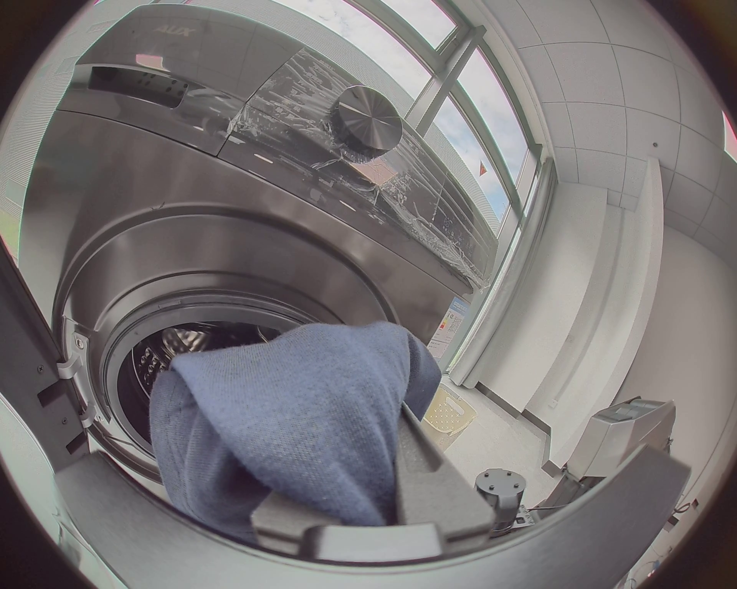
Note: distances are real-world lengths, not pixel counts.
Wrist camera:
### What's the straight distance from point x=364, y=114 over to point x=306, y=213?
Estimated: 9.0 centimetres.

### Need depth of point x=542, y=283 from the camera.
169.4 centimetres from the camera.

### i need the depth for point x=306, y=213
Close to 14.2 centimetres.

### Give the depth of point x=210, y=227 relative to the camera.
About 11.6 centimetres.

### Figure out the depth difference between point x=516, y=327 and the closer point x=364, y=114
Around 173.6 centimetres, I think.

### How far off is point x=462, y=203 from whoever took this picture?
22.1 centimetres or so.

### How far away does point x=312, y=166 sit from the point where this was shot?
I'd say 12.6 centimetres.

